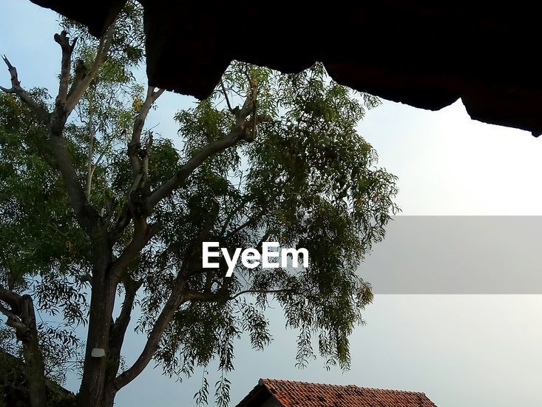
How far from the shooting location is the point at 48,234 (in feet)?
39.7

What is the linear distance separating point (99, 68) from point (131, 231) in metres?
3.54

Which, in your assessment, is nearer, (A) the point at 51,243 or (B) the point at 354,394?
(A) the point at 51,243

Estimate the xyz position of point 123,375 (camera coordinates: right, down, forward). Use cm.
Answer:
(-290, 340, 1250)

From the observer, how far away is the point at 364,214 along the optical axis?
13528 millimetres

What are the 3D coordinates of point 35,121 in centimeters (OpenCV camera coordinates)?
(-523, -180, 1477)

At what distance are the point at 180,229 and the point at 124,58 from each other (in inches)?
168

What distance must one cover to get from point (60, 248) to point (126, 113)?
418cm

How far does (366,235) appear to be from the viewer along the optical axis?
13682 mm

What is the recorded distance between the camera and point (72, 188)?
1257cm

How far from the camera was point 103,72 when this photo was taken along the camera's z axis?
14789 mm

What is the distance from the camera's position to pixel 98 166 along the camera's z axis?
1533 cm

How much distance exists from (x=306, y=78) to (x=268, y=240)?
11.5 ft

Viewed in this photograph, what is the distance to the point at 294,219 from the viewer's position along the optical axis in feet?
43.7

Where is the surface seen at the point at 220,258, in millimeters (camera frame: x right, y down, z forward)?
(-1062, 1184, 13529)

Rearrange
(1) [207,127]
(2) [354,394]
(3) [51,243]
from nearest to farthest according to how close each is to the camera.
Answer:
(3) [51,243]
(1) [207,127]
(2) [354,394]

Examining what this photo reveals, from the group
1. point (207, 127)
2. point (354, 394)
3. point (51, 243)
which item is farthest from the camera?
point (354, 394)

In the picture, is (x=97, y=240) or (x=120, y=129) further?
(x=120, y=129)

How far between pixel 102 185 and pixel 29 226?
303cm

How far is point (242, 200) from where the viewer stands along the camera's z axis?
13680 millimetres

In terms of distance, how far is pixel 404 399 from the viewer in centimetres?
2363

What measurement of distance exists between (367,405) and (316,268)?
10.1 metres
